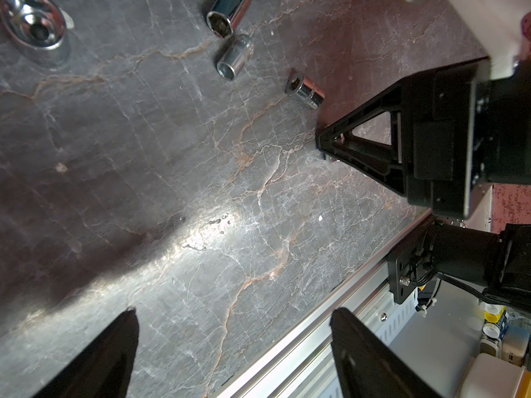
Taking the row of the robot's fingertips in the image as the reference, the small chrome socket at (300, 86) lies above it.
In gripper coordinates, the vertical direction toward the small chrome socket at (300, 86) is up.
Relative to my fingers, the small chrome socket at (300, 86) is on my right.
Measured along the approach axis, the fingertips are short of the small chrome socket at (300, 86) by 11.9 centimetres.
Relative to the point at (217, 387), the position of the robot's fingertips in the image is higher.
